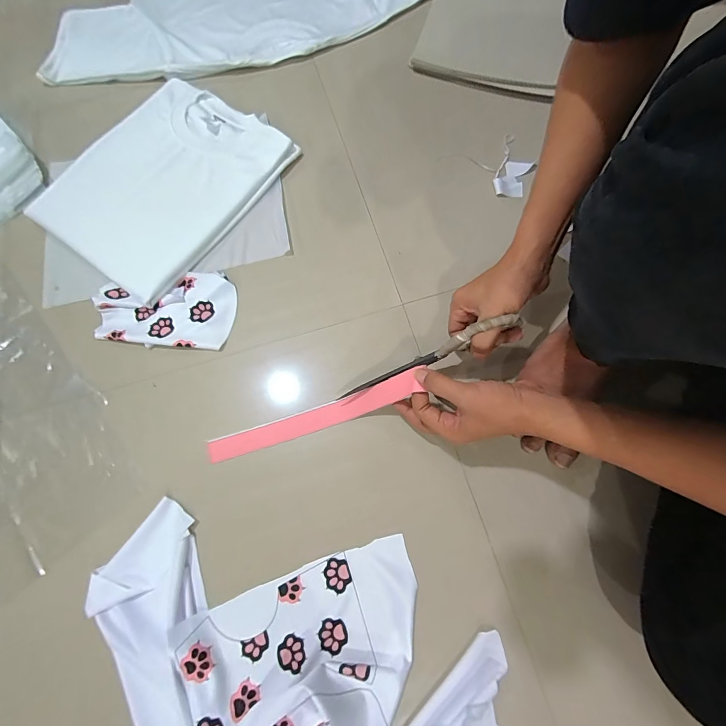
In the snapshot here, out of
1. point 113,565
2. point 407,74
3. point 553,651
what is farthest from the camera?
point 407,74

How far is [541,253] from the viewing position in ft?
1.283

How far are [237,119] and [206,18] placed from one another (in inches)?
12.26

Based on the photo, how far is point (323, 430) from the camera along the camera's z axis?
49.3 cm

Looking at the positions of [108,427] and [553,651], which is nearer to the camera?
[553,651]

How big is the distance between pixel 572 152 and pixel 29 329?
2.484ft

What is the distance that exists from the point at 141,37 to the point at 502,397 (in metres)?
0.971

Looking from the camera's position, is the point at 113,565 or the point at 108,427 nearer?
the point at 113,565

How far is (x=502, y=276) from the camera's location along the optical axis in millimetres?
401

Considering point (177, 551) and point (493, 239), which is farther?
point (493, 239)

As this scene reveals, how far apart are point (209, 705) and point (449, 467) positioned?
1.211 feet

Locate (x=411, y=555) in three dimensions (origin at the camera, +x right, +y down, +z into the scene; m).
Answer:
(0.058, 0.231, 0.437)

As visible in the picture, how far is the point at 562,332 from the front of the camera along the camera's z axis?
481mm

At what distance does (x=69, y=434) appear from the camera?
503 mm

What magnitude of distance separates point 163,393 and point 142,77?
631 mm

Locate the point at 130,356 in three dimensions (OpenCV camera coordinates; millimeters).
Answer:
(-346, -10, 539)

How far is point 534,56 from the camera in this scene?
78.7 cm

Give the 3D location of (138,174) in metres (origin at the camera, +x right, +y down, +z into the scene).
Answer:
(-0.373, -0.315, 0.599)

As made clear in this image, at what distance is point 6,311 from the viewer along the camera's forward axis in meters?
0.553

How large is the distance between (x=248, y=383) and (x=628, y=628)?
0.543m

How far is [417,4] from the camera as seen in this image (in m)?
0.745

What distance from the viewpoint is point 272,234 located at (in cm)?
59.6

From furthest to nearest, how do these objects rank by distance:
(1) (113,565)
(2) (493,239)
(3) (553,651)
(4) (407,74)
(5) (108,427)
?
(4) (407,74) → (2) (493,239) → (5) (108,427) → (1) (113,565) → (3) (553,651)
